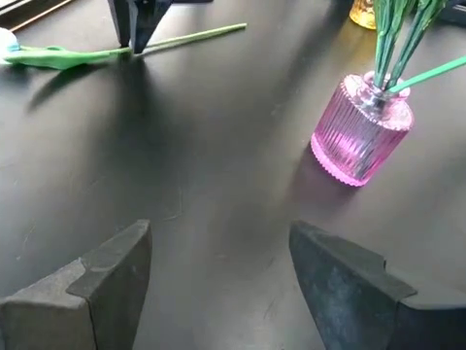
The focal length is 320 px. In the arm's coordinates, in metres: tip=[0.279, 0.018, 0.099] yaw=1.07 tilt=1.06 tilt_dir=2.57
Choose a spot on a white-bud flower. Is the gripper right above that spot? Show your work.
White-bud flower: at (55, 53)
Spot straight below the gripper: (190, 322)
Gap right in the image ≈ -0.145 m
Gap up in the image ≈ 0.253 m
Image right, in the arm's axes = (cos(yaw), sin(yaw)) = (cos(1.07), sin(1.07)) = (0.480, 0.877)
Image up, in the arm's axes = (-sin(yaw), cos(yaw)) = (-0.877, 0.480)
Move = gap right × image right + gap up × image up = -0.145 × (0.480, 0.877) + 0.253 × (-0.877, 0.480) = (-0.291, -0.006) m
Goal = tip + move = (0.279, 0.018) + (-0.291, -0.006) = (-0.012, 0.012) m
Length of the move = √((-0.291)² + (-0.006)²) = 0.291 m
Lined up (within 0.02 m)? 0.291 ≥ 0.02, so no
